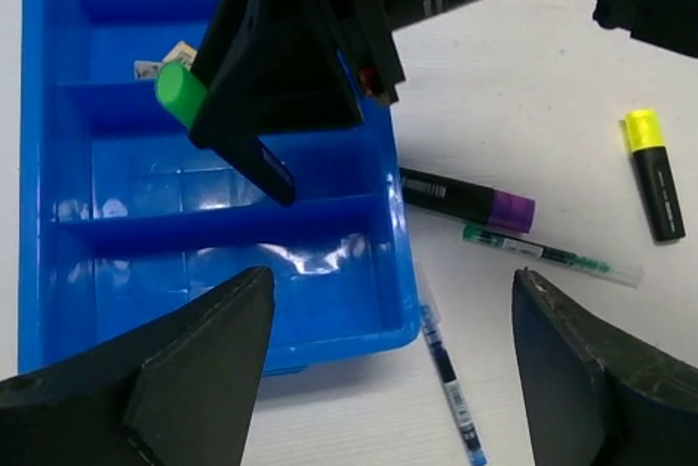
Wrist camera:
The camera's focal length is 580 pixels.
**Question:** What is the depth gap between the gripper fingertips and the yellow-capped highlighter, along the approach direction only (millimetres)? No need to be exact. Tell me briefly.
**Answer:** 256 millimetres ahead.

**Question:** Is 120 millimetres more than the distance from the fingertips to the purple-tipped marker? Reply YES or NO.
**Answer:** NO

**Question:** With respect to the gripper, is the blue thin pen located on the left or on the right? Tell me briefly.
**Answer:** From what I can see, right.

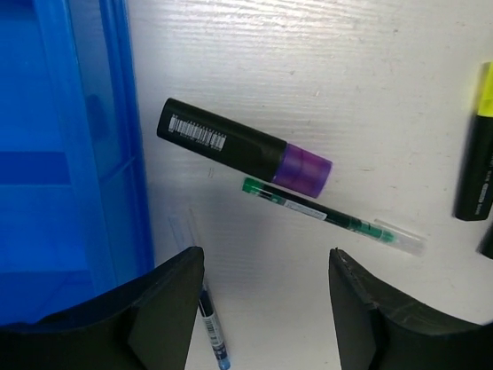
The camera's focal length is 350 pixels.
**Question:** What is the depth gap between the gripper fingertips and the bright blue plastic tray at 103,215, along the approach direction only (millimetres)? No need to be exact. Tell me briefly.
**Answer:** 6 millimetres ahead.

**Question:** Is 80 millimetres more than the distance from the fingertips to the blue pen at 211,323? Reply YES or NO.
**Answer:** NO

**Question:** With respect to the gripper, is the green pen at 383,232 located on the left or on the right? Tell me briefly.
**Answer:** From what I can see, right.

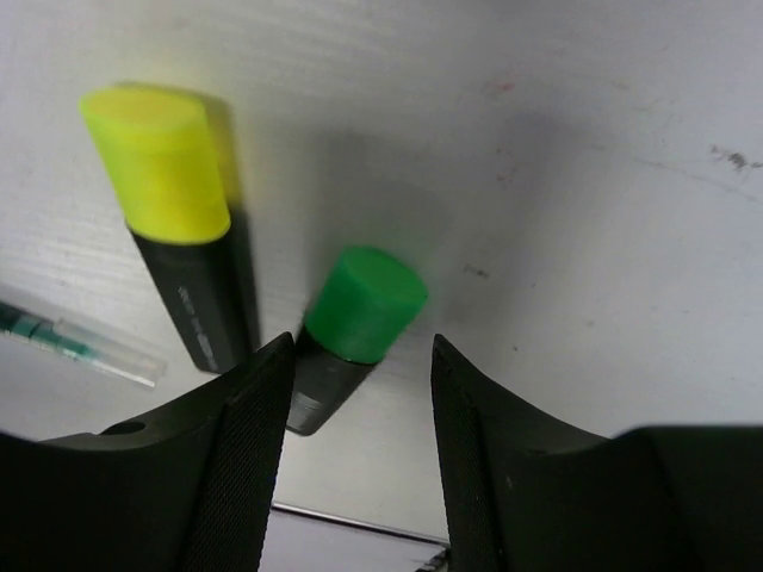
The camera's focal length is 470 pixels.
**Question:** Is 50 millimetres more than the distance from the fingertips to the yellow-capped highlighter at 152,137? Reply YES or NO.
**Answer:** NO

